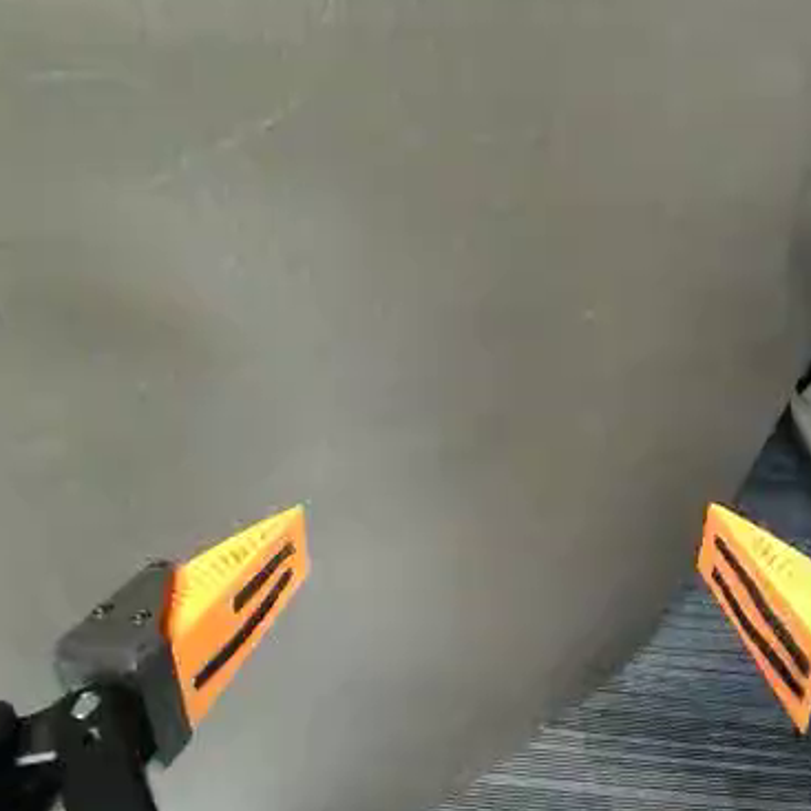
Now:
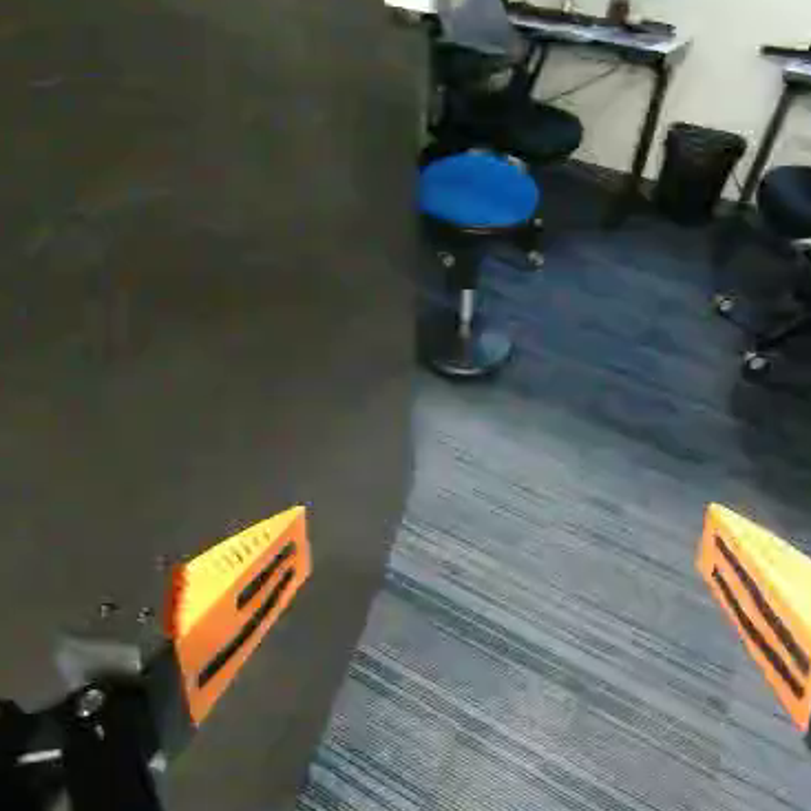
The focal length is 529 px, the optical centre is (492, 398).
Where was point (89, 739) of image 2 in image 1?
on the gripper
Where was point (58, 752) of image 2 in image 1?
on the gripper
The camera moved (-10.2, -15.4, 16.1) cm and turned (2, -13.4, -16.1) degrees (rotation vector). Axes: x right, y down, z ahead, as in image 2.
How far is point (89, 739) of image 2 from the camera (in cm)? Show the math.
Match in image 1: it moves with the camera, so can't triangulate
Estimated depth ≈ 9.6 cm
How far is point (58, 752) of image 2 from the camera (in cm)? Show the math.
Match in image 1: it moves with the camera, so can't triangulate
Estimated depth ≈ 9.7 cm
